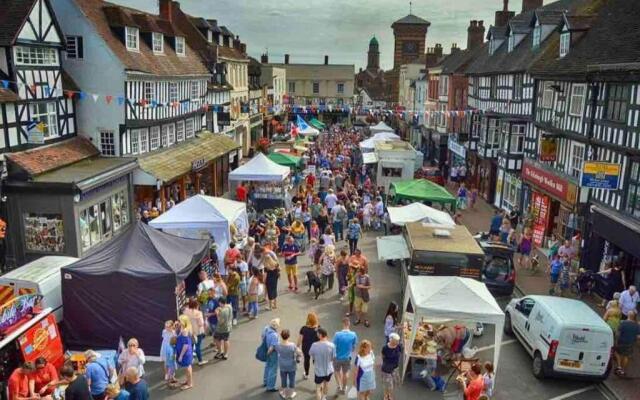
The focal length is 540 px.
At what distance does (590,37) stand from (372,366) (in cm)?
1710

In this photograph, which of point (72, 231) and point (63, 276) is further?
point (72, 231)

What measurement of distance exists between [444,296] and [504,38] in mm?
26757

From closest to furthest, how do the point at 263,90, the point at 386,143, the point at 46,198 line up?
the point at 46,198
the point at 386,143
the point at 263,90

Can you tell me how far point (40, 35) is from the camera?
1828 centimetres

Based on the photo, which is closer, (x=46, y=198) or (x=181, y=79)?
(x=46, y=198)

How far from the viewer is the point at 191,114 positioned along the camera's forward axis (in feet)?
95.7

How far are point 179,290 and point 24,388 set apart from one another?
3855mm

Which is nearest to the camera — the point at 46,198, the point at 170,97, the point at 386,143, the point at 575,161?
the point at 46,198

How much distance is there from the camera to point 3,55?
16.6 metres

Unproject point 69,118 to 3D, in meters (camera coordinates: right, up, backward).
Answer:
(-9.74, 3.17, -20.91)

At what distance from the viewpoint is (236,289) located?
13484mm

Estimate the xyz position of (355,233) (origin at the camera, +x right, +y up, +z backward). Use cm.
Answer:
(125, -118, -1888)

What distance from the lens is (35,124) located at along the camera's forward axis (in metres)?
17.9

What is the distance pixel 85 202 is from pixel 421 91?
41401mm

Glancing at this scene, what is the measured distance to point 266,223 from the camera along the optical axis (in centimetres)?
2009

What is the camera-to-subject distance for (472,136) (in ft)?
110

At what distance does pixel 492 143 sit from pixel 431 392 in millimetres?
21469

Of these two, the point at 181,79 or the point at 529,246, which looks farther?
the point at 181,79

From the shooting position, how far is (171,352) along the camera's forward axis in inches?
408

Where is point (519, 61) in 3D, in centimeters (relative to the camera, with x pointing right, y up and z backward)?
(1011, 702, -2725)

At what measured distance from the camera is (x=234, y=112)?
41.2 metres

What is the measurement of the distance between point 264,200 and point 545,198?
12175 mm
